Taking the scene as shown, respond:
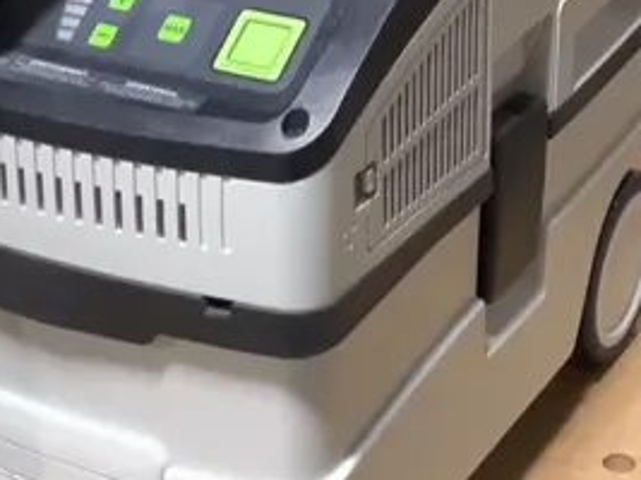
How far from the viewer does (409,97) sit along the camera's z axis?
70 centimetres

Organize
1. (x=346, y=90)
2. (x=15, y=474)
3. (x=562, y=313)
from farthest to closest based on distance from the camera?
(x=562, y=313) → (x=15, y=474) → (x=346, y=90)

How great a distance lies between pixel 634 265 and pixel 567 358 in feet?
0.31

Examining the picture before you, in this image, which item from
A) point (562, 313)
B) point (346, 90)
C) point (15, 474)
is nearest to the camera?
point (346, 90)

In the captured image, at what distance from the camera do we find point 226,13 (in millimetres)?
691

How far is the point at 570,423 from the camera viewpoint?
951 millimetres

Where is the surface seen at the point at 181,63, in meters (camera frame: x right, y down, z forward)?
(-0.05, -0.07, 0.68)

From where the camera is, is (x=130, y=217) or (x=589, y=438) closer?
(x=130, y=217)

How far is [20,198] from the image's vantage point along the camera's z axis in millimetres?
698

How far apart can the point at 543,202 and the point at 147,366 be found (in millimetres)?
240

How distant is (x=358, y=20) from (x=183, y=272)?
0.12m

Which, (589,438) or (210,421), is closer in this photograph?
(210,421)

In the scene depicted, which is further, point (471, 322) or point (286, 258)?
point (471, 322)

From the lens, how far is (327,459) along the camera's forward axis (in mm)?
710

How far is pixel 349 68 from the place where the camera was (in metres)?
0.65

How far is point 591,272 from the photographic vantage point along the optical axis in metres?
0.94

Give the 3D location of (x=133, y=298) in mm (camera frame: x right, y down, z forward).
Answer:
(-74, 23, 691)

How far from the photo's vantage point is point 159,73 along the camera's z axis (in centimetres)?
68

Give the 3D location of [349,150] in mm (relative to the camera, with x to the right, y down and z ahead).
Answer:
(11, -34, 656)

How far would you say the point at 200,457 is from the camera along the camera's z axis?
718mm

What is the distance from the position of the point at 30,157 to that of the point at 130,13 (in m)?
0.07

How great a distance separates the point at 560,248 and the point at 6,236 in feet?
1.00

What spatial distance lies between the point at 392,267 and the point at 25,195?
151 mm
